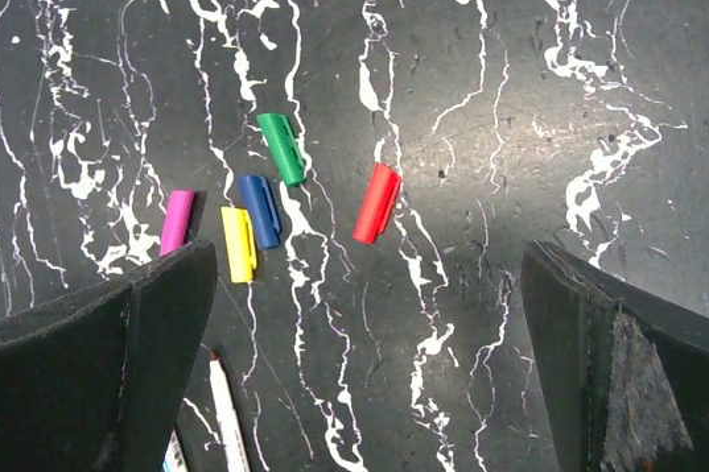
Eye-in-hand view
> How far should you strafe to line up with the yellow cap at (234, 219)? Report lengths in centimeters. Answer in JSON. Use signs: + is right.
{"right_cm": -7.8}
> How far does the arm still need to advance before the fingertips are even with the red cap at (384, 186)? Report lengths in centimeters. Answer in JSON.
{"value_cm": 9.0}
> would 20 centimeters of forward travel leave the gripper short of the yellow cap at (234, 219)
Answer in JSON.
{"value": false}
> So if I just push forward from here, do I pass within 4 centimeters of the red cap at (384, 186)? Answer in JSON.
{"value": false}
